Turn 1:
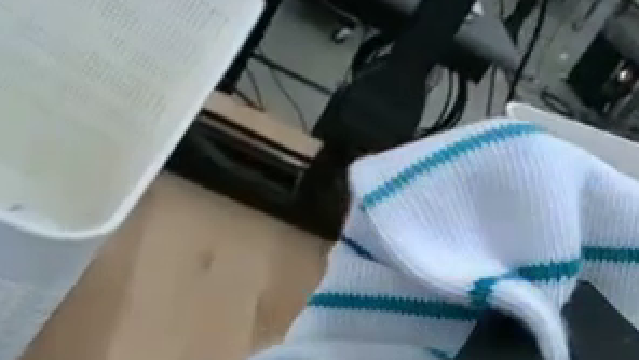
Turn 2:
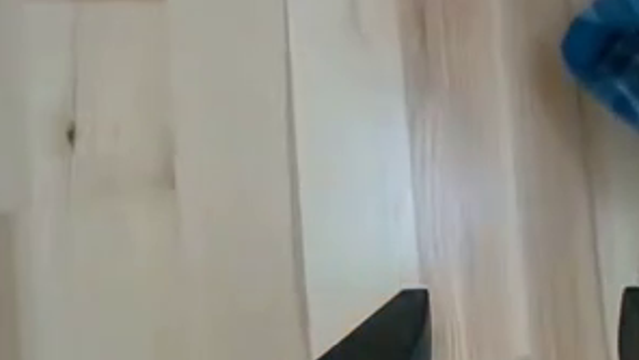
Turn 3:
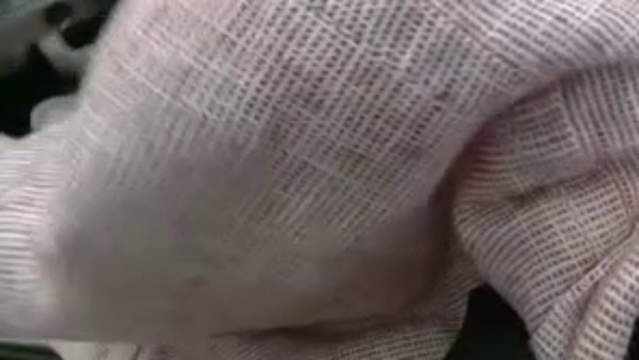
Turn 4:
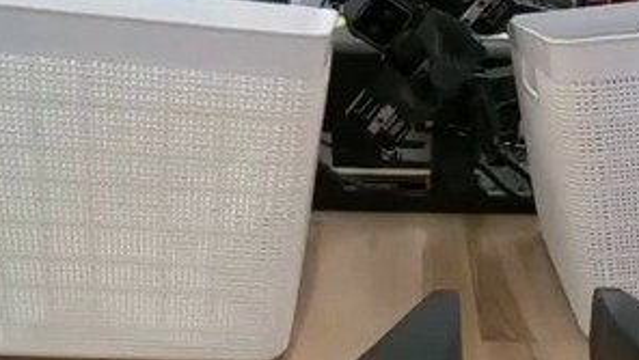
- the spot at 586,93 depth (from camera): 40.8 centimeters.
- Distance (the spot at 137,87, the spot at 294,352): 20.6 centimeters.
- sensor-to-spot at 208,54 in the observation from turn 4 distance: 38.3 centimeters.
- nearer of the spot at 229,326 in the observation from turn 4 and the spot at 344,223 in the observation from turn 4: The spot at 229,326 in the observation from turn 4.
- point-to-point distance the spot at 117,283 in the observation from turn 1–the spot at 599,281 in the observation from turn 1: 46.9 centimeters.
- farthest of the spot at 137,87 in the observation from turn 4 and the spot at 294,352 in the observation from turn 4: The spot at 294,352 in the observation from turn 4.
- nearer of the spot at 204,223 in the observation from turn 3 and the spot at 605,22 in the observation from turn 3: The spot at 605,22 in the observation from turn 3.
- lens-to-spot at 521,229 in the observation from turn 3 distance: 8.8 centimeters.
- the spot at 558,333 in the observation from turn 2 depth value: 27.3 centimeters.
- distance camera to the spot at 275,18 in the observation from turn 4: 64.8 centimeters.
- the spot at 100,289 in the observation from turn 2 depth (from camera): 25.9 centimeters.
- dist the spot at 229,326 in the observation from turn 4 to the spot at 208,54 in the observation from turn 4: 16.2 centimeters.
